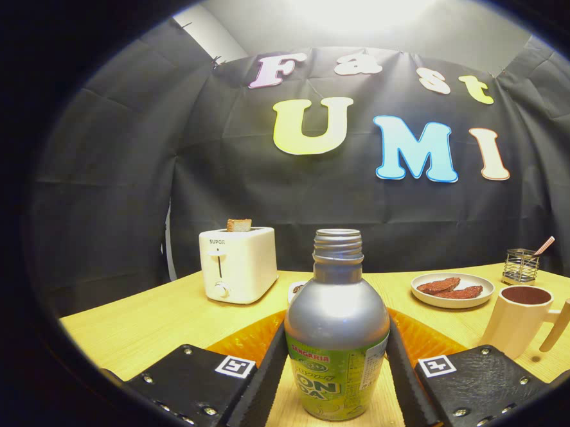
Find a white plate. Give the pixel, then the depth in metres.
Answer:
(453, 300), 0.230 metres

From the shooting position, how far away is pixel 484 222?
0.51m

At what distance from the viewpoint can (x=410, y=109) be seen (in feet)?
2.05

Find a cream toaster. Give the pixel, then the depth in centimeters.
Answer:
(236, 264), 37.5 centimeters

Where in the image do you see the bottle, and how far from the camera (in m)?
[337, 336], 0.083 m

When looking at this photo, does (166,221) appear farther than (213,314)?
Yes

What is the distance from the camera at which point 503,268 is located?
0.34 m

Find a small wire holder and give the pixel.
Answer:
[520, 266]

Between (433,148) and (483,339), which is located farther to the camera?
(433,148)

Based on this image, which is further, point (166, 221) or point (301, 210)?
point (166, 221)

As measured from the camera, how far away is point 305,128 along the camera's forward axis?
70.7 centimetres

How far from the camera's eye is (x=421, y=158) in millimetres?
593

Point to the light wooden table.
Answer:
(133, 329)

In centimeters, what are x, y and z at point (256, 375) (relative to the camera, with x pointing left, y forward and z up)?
(1.9, 6.3, -7.6)

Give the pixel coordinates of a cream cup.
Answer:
(519, 319)

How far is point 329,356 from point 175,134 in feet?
3.49

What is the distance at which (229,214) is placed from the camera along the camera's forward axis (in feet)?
2.45

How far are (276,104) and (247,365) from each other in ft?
2.94

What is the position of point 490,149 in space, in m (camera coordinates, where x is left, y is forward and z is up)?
(-0.816, 0.521, 0.344)

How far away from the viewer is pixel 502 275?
281 mm

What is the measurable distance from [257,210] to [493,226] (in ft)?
2.92

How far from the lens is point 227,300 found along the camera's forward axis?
0.37 metres

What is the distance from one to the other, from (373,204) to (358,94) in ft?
1.72
